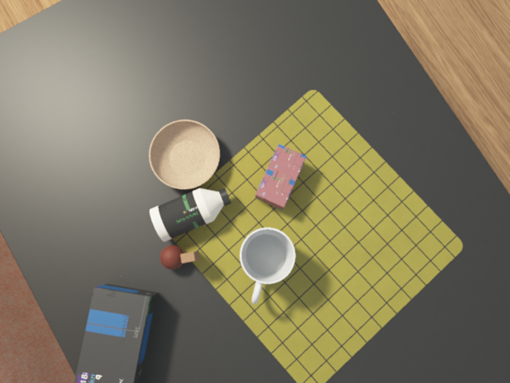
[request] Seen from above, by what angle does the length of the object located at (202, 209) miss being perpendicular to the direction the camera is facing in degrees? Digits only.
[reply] 23
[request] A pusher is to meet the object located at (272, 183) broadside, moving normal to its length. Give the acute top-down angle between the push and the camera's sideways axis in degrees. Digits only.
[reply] 24
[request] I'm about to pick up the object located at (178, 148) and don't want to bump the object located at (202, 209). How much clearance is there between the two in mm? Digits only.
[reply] 5
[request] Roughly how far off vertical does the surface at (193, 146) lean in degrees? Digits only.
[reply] 89
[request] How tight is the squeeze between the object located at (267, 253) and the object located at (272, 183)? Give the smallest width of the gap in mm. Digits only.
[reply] 44
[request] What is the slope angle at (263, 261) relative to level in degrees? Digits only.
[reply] 0
